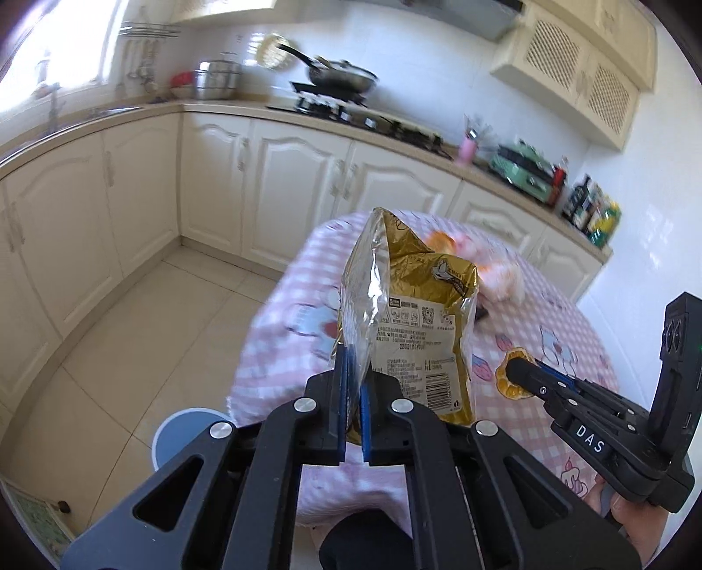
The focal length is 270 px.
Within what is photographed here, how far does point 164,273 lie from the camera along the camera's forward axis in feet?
3.645

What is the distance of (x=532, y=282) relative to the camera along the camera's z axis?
0.442 m

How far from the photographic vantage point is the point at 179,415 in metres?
0.476

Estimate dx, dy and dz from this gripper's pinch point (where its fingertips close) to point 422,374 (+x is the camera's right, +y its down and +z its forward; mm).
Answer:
(42, 17, 18)

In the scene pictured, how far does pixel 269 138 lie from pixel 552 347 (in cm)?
104.8

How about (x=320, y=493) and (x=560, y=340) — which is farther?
(x=560, y=340)

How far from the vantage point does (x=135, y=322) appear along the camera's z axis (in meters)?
0.859

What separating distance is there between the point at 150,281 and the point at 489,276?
1.348m

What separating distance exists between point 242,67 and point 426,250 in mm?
1660

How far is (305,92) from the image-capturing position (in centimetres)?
90.4

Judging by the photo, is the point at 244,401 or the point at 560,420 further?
the point at 244,401

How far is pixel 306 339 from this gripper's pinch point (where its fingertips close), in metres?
0.096

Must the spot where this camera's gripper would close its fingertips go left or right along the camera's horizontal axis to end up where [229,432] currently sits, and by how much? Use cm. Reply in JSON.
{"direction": "left", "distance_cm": 3.4}

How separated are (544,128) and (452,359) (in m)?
1.610

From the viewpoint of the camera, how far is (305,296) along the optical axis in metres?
0.255

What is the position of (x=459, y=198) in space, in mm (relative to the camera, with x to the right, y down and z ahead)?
(387, -310, 877)

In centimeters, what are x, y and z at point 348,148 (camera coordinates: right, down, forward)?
(-0.8, -47.7, 86.0)

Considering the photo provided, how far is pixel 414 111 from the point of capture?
3.846ft

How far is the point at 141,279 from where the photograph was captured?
1030 millimetres

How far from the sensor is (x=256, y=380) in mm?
267

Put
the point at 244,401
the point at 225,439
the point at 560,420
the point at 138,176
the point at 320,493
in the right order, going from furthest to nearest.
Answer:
the point at 138,176 > the point at 244,401 > the point at 320,493 > the point at 560,420 > the point at 225,439

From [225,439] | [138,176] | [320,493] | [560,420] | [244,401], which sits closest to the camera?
[225,439]

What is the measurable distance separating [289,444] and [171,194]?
1395 millimetres

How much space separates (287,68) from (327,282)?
1525 mm

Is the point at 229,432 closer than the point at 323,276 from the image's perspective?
Yes

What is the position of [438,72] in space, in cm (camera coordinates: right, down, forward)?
(45.5, -109.6, 101.6)

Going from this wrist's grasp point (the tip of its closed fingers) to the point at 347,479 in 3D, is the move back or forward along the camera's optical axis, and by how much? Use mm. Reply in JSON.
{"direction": "forward", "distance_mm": 34}
